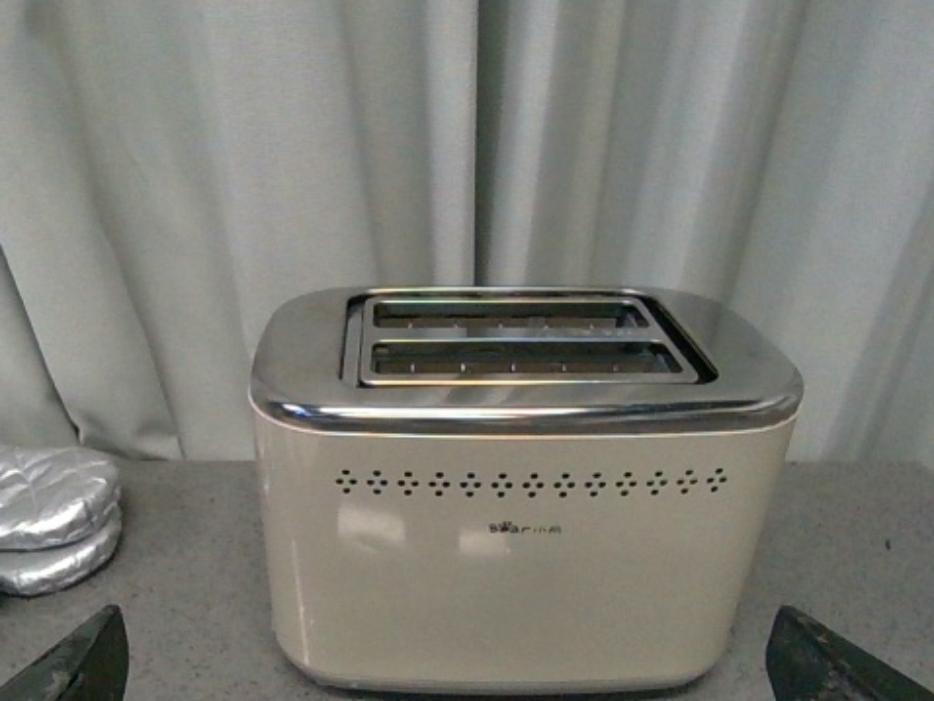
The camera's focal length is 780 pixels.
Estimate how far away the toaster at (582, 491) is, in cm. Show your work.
True size: about 23.0 cm
Opposite edges: (260, 491), (770, 491)
Size in the image = 770 - 260 = 510 px
Depth = focal length * true size / size in the image = 780 * 23.0 / 510 = 35.2 cm
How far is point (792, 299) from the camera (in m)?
0.576
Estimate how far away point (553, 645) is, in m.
0.388
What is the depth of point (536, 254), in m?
0.556
